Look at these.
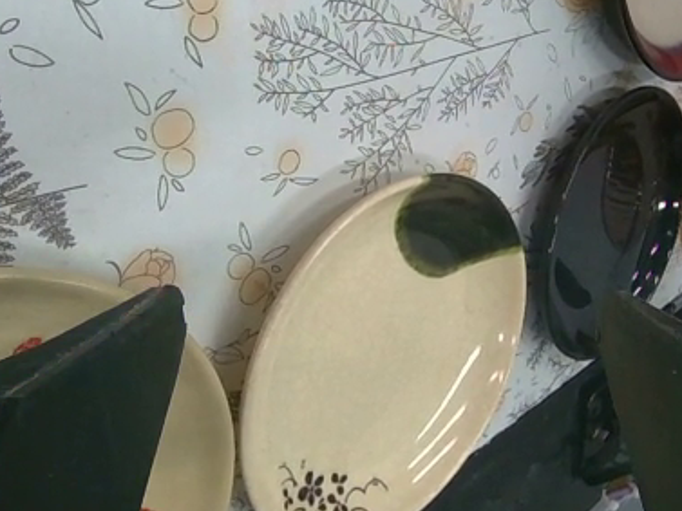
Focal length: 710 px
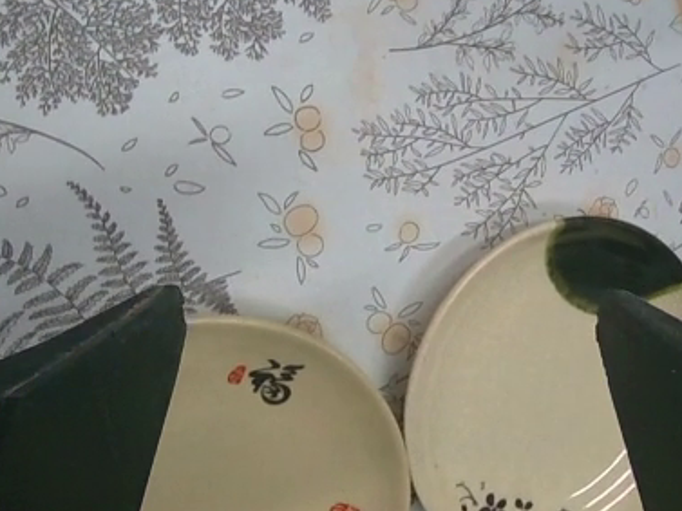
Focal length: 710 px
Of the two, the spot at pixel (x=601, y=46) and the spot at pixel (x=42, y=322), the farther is the spot at pixel (x=601, y=46).
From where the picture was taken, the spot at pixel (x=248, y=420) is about 10.4 inches away.
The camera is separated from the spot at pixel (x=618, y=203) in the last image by 11.9 inches.
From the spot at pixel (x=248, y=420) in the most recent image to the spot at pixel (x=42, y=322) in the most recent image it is 3.1 inches.
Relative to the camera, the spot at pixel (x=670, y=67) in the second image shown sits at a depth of 11.8 inches.
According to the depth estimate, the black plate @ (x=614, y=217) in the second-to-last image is 15.0 inches from the camera.
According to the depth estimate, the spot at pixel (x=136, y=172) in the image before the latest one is 7.7 inches from the camera.
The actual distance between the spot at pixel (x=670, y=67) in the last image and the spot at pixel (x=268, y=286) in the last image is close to 7.8 inches.
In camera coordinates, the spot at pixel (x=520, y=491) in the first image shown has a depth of 16.3 inches.
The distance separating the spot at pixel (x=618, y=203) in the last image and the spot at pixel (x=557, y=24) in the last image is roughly 3.2 inches.
